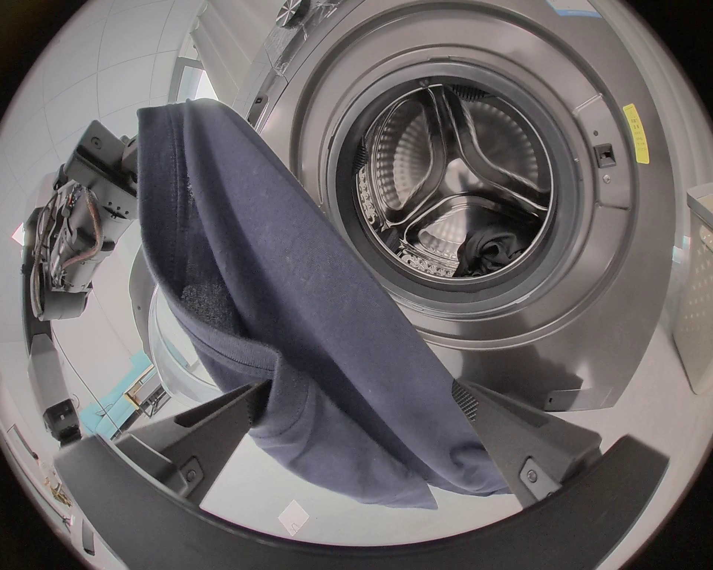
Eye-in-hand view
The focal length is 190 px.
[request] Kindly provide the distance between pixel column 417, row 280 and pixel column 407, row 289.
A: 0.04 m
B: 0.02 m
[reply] A
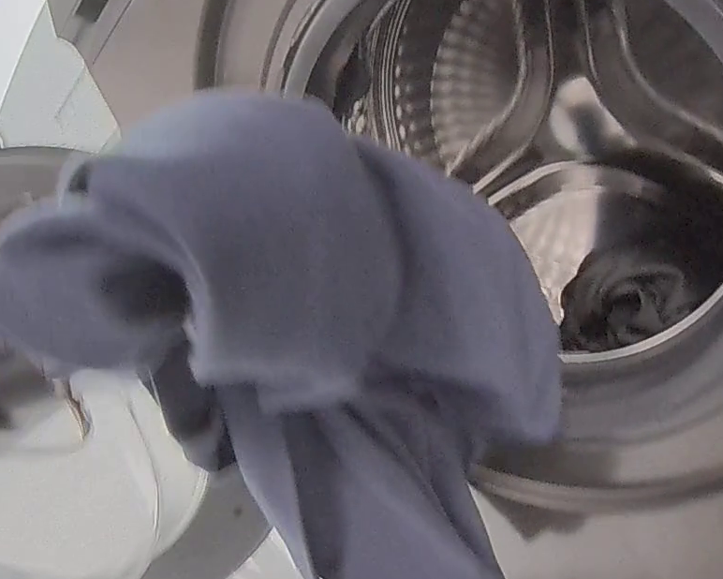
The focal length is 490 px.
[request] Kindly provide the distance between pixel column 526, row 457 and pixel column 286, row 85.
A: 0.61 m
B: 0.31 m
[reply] B
